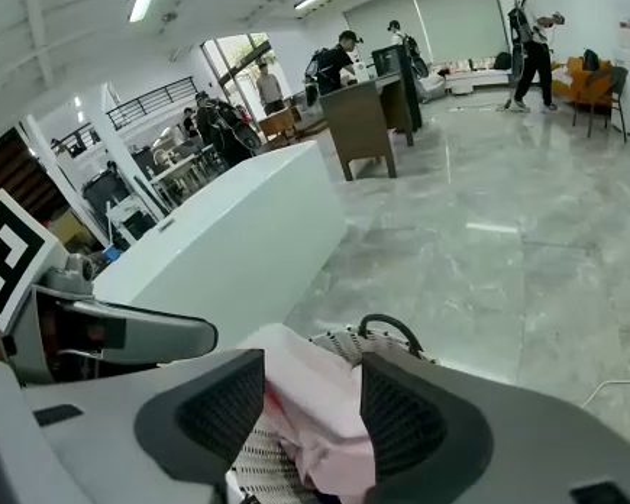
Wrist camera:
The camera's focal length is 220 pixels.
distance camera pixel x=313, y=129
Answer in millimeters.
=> 4522 mm
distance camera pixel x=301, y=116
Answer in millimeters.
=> 5546 mm
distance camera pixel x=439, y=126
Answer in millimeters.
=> 2199 mm
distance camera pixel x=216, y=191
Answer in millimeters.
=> 1106 mm
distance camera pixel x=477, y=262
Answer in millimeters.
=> 820 mm
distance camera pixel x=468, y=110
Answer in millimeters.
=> 2399 mm
